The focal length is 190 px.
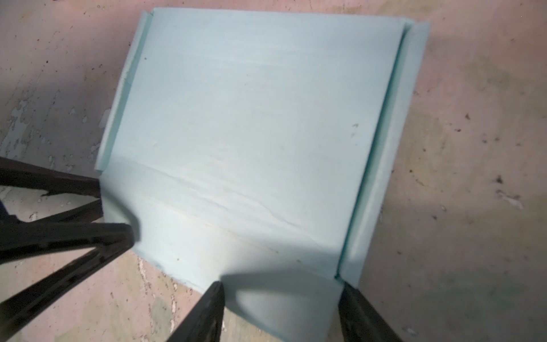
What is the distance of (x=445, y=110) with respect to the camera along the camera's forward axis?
10.8 cm

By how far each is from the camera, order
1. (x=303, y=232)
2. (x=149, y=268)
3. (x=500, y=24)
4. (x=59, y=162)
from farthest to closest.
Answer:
(x=59, y=162) → (x=149, y=268) → (x=500, y=24) → (x=303, y=232)

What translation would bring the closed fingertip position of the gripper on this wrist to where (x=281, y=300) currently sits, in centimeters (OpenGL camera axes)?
(0.2, 0.1, 1.0)

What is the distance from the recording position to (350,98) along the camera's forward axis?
0.080 metres

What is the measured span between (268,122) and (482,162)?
0.113 m

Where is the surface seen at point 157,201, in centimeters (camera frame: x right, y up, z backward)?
(-6.5, -1.1, -10.4)

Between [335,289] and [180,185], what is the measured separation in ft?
0.281

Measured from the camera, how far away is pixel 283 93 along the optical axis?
0.290ft

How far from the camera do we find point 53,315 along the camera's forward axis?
0.173 m

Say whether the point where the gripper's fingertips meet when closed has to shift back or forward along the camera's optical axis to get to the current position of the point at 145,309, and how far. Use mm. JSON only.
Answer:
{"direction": "forward", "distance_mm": 52}

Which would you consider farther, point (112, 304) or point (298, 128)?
point (112, 304)

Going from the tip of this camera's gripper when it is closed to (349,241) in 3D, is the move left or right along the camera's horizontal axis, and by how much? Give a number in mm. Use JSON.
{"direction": "right", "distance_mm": 29}

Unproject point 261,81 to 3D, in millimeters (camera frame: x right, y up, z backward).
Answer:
(-8, 43, -92)

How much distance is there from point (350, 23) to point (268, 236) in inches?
3.71

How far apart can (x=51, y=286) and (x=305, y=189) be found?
0.413ft

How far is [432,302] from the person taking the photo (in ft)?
0.325

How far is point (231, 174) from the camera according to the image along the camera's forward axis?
0.092 metres

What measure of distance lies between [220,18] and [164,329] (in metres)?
0.195

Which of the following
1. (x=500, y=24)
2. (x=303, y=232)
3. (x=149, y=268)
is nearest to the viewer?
(x=303, y=232)

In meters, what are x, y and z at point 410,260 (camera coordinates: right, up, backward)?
(0.071, -0.041, -0.104)

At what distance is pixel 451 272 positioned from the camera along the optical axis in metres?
0.099

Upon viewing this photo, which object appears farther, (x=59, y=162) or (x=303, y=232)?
(x=59, y=162)

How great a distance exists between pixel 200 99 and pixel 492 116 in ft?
0.508

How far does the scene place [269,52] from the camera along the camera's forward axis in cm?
9.3

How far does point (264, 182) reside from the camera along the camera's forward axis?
0.087 meters

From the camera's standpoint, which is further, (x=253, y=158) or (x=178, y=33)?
(x=178, y=33)

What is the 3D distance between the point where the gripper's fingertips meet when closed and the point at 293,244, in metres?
0.029
